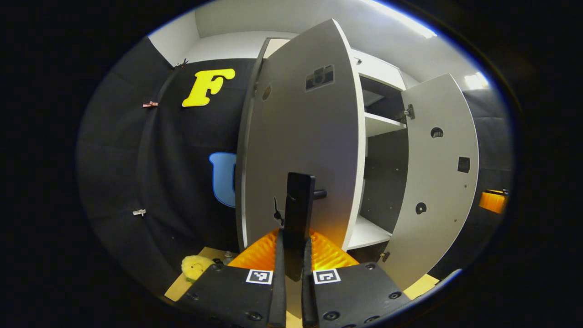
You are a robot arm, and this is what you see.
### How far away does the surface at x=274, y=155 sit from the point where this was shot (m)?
0.219 m

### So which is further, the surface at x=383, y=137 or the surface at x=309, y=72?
the surface at x=383, y=137

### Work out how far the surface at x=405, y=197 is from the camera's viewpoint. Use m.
0.357 m

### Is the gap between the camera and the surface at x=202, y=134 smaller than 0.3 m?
nope

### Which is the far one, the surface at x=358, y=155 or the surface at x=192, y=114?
the surface at x=192, y=114

